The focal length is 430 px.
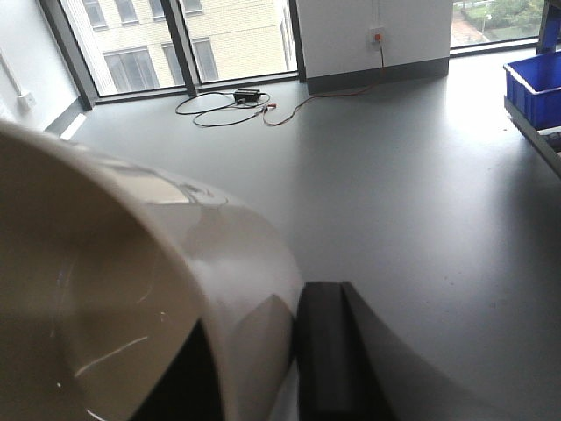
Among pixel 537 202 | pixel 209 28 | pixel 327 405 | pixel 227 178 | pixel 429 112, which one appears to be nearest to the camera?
pixel 327 405

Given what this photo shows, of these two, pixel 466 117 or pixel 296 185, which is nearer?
pixel 296 185

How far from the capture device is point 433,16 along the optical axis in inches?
100.38

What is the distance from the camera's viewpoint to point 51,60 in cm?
301.8

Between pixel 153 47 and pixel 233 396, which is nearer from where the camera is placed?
pixel 233 396

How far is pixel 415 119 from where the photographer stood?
7.614ft

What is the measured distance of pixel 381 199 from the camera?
5.938 ft

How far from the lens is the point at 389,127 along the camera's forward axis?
2301mm

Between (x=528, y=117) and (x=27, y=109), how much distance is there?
275.7 centimetres

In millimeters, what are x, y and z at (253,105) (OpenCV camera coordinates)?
(-157, -592, 2869)

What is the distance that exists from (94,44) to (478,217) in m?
2.885

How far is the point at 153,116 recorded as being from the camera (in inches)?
119.03

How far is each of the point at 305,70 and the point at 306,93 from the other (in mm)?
195

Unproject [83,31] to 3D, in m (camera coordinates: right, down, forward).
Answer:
(-1.403, -1.184, 3.150)

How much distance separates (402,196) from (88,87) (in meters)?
2.600

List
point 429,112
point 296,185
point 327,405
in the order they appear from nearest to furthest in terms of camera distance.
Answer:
point 327,405 → point 296,185 → point 429,112

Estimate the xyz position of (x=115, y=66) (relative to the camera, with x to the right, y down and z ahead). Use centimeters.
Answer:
(-121.9, -96.5, 326.5)

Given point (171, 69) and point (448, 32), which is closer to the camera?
point (448, 32)

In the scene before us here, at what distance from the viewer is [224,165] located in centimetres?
228.5

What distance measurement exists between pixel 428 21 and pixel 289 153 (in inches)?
47.23

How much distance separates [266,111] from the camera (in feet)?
9.019

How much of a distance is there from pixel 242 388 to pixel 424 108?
2.523 m

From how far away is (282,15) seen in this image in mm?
2961
